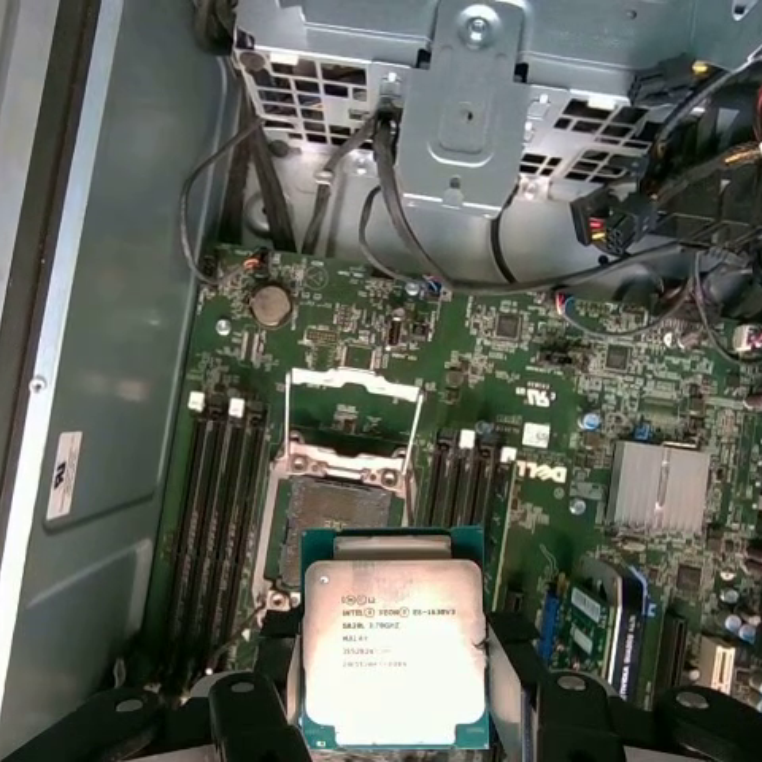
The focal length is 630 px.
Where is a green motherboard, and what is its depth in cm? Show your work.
Location: (537, 419)
Edge pixels: (173, 458), (751, 535)
Size in pixels = √((751 - 173)² + (535 - 458)²) = 583 px
Real size ≈ 30.0 cm
Depth = focal length × real size / size in pixels = 630 × 30.0 / 583 = 32.4 cm
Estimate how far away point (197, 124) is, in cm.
29.3
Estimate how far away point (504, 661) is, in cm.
12.5
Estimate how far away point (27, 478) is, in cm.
17.9
